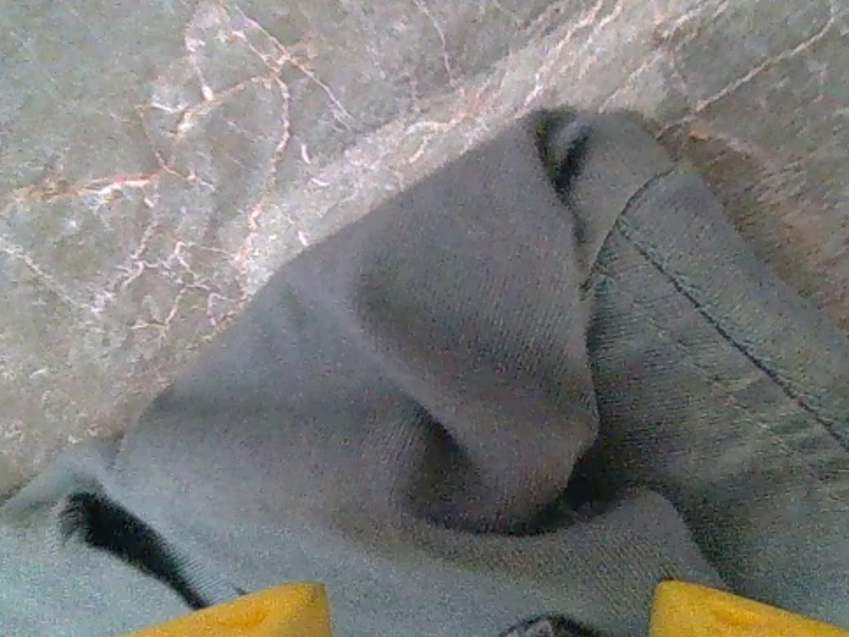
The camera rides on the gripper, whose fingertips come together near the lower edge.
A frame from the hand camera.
What is the forward (approach-axis) distance from the jaw tips to the cloth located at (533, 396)? Use mm. No need to be exact. Answer in JSON.
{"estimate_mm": 14}
image from the wrist: is it up or down to get on the cloth
Answer in JSON.
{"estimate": "up"}
